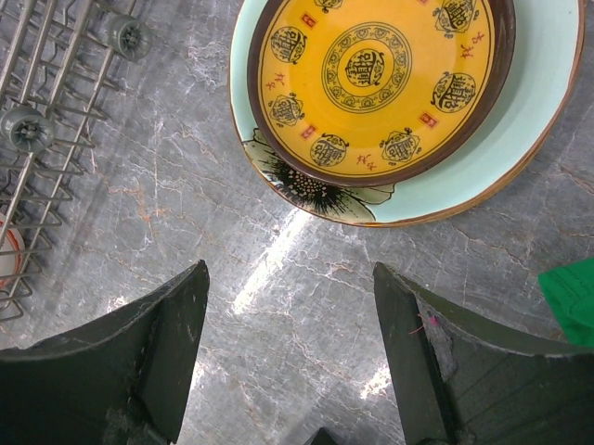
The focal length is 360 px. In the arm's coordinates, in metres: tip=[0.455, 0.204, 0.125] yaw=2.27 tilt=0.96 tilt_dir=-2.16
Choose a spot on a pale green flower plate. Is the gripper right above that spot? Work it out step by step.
Pale green flower plate: pixel (510, 136)
Spot straight below the gripper: (350, 259)
Offset right in the picture ≈ 0.093 m
Offset up in the picture ≈ 0.066 m
Picture right, in the arm's axes = (cos(yaw), sin(yaw)) = (cos(2.27), sin(2.27)) = (-0.644, 0.765)
Picture up, in the arm's axes = (-sin(yaw), cos(yaw)) = (-0.765, -0.644)
Move = offset right × picture right + offset up × picture up = 0.093 × (-0.644, 0.765) + 0.066 × (-0.765, -0.644) = (-0.110, 0.029) m
Target = tip + move = (0.455, 0.204) + (-0.110, 0.029) = (0.345, 0.233) m
Length of the move = √((-0.110)² + 0.029²) = 0.114 m
Lined up (within 0.02 m)? 0.114 ≥ 0.02, so no
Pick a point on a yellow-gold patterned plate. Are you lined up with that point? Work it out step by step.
Yellow-gold patterned plate: pixel (368, 90)
Spot straight below the gripper: (350, 259)
Offset right in the picture ≈ 0.019 m
Offset up in the picture ≈ 0.104 m
Picture right, in the arm's axes = (cos(yaw), sin(yaw)) = (cos(2.27), sin(2.27)) = (-0.644, 0.765)
Picture up, in the arm's axes = (-sin(yaw), cos(yaw)) = (-0.765, -0.644)
Move = offset right × picture right + offset up × picture up = 0.019 × (-0.644, 0.765) + 0.104 × (-0.765, -0.644) = (-0.092, -0.052) m
Target = tip + move = (0.455, 0.204) + (-0.092, -0.052) = (0.363, 0.152) m
Length of the move = √((-0.092)² + (-0.052)²) = 0.106 m
Lined up (within 0.02 m)? 0.106 ≥ 0.02, so no
